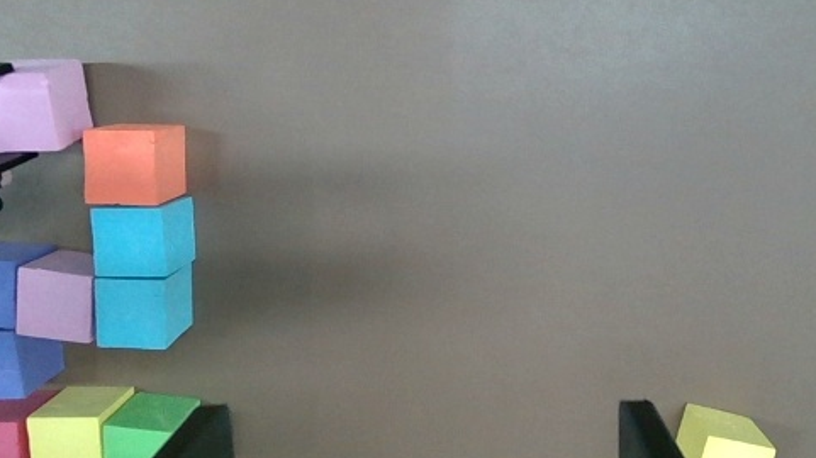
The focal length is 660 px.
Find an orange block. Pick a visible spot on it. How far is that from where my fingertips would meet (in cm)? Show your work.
Where the fingertips would meet: at (427, 413), depth ≈ 16.4 cm
Orange block: at (136, 163), depth ≈ 53.3 cm
Ahead = object depth - fingertip depth = 53.3 - 16.4 = 36.9 cm
Right of the fingertips ≈ -26.1 cm
Down from the fingertips ≈ -6.8 cm
Total distance = √(ahead² + right² + down²) = √(36.9² + (-26.1)² + (-6.8)²) = 45.7 cm
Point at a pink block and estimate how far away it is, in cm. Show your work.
Location: (34, 107)
Edge pixels: (21, 62), (37, 150)
Size in the image = √((37 - 21)² + (150 - 62)²) = 89 px
Real size ≈ 7.2 cm
Distance = focal length × real size / size in the image = 660 × 7.2 / 89 = 53.4 cm
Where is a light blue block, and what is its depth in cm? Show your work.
Location: (139, 243)
Edge pixels: (141, 207), (147, 277)
Size in the image = √((147 - 141)² + (277 - 207)²) = 70 px
Real size ≈ 5.9 cm
Distance = focal length × real size / size in the image = 660 × 5.9 / 70 = 55.6 cm
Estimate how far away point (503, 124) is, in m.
0.58
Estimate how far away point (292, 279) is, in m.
0.61
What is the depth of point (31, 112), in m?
0.52
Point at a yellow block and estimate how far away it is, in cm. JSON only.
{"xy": [65, 426], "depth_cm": 56.6}
